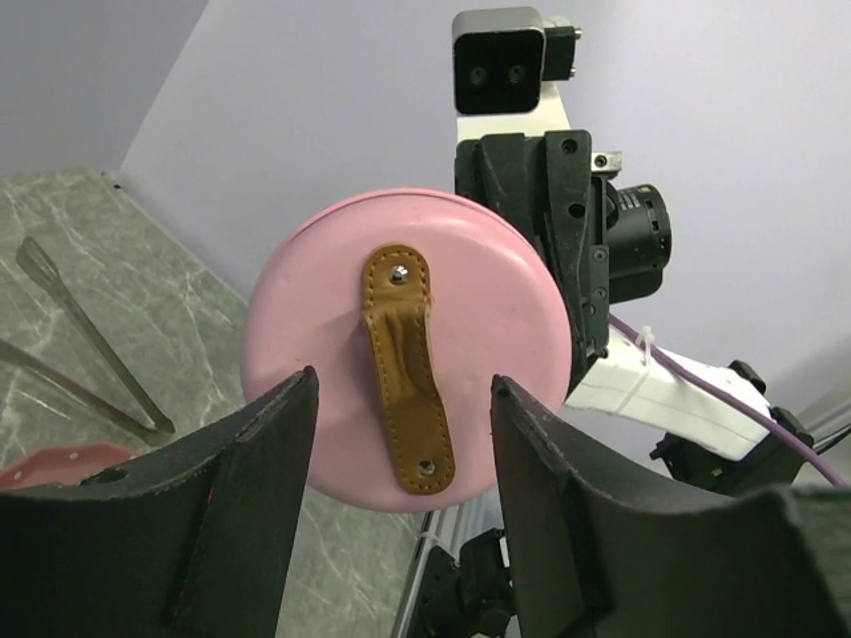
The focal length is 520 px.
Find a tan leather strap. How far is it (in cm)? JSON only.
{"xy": [396, 286], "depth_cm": 14.9}
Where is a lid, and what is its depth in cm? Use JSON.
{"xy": [497, 315], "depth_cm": 15.6}
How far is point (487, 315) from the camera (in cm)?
15.5
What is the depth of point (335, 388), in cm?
15.8
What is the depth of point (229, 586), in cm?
8.5
